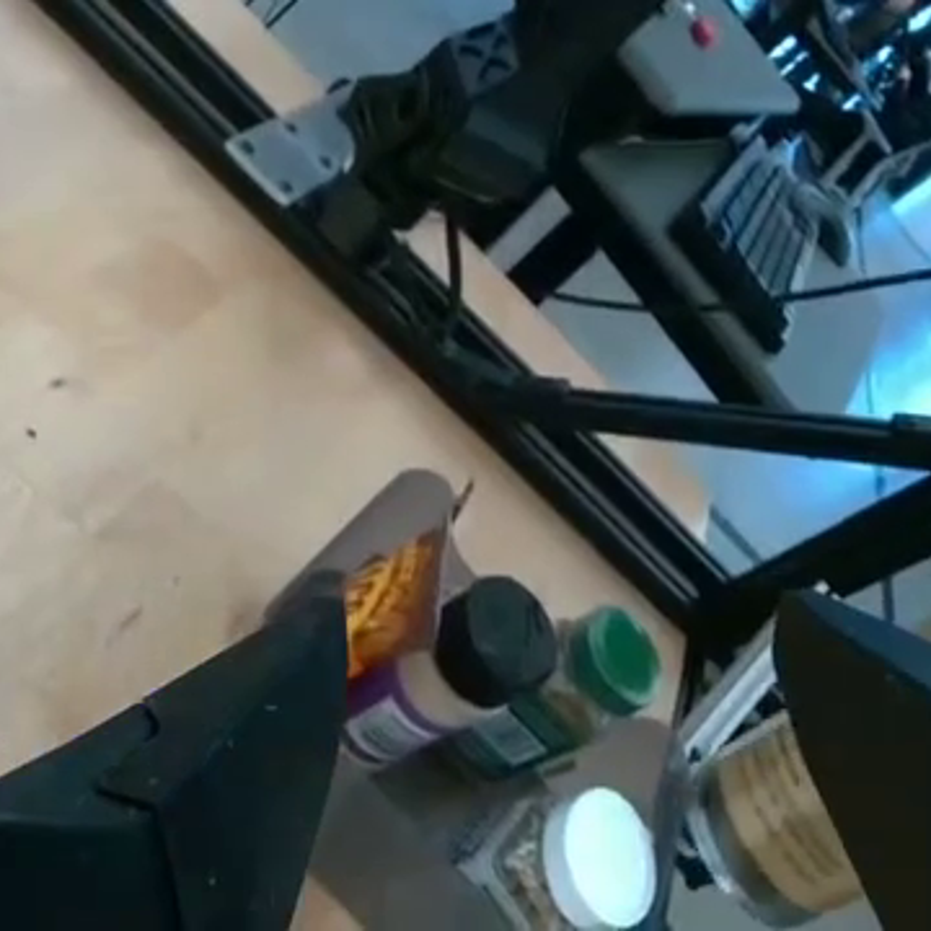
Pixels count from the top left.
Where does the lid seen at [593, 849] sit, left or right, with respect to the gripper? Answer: right
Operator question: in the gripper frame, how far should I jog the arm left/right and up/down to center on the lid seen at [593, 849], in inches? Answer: right: 1.1 / down: 6.3
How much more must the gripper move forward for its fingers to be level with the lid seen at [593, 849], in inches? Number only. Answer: 4.9
